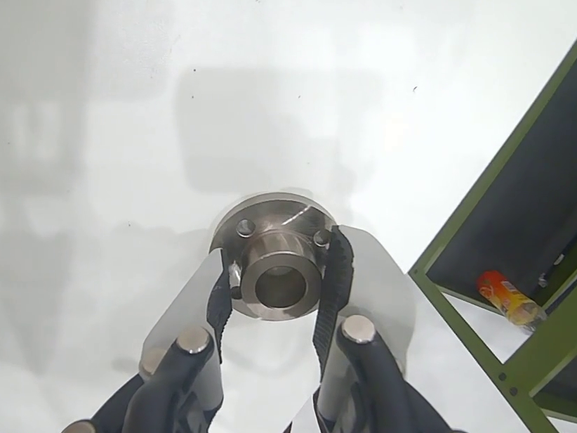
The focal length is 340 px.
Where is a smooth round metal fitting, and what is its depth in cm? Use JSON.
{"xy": [273, 240], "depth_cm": 11.2}
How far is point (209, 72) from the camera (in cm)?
10.7
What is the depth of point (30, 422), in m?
0.19
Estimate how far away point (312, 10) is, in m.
0.10
